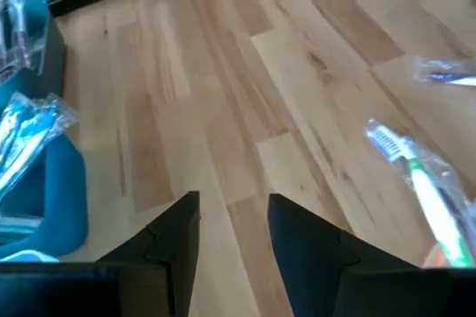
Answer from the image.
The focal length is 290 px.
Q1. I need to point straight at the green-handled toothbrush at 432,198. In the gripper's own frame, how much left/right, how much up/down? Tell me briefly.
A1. It's 15 centimetres right and 4 centimetres down.

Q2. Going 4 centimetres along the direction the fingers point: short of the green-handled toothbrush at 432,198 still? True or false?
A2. True.

